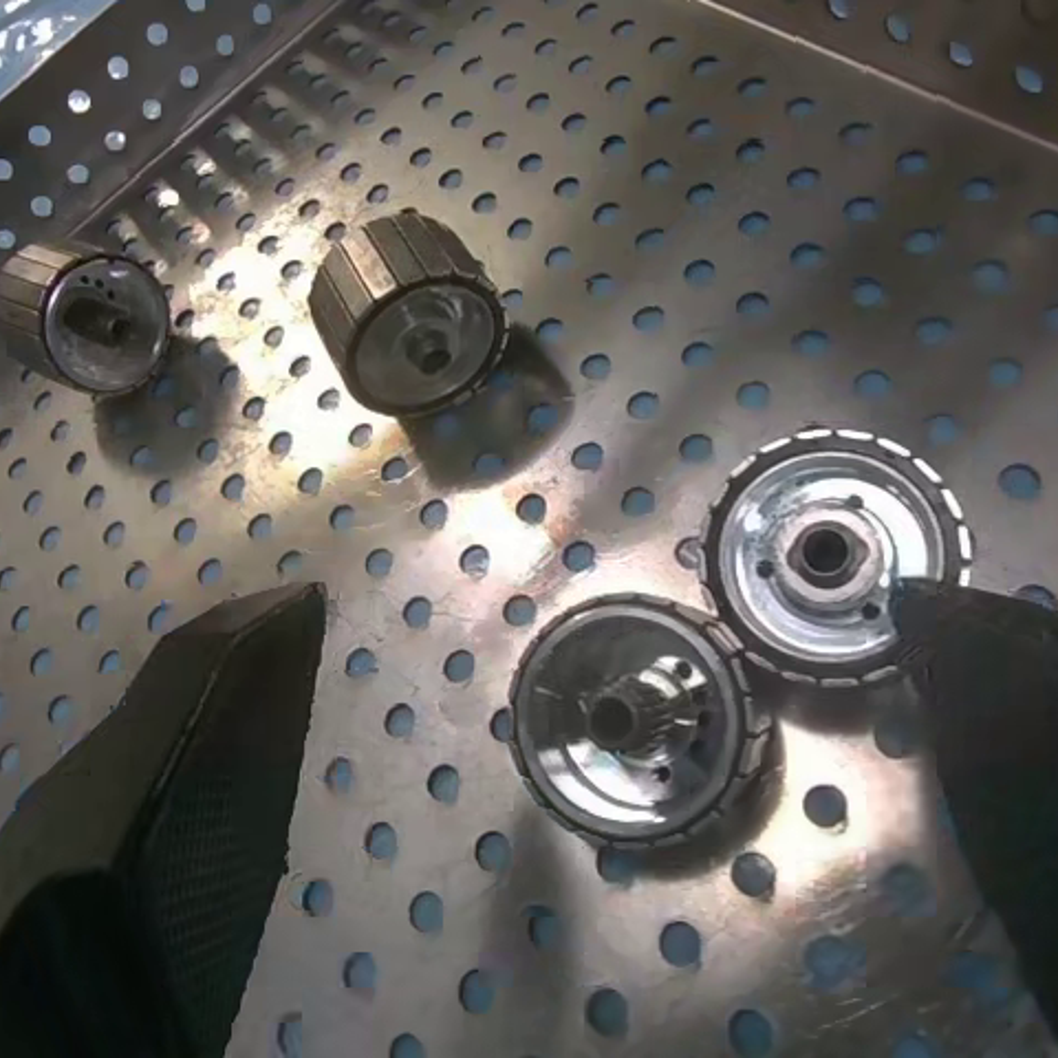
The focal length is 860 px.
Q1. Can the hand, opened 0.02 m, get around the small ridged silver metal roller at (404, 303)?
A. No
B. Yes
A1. A. No

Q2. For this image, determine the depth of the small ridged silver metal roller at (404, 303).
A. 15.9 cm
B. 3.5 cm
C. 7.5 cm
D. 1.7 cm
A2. A. 15.9 cm

